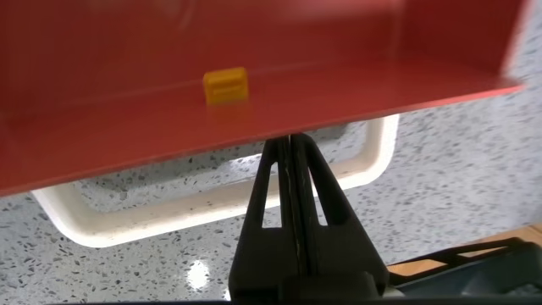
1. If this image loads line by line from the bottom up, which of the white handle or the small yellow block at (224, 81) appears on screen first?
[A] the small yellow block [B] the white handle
B
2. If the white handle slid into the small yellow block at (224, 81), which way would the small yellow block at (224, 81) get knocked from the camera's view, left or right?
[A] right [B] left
A
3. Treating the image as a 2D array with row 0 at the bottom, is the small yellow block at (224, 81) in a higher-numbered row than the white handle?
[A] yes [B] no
A
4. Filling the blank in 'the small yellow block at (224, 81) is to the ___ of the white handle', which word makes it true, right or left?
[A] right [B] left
A
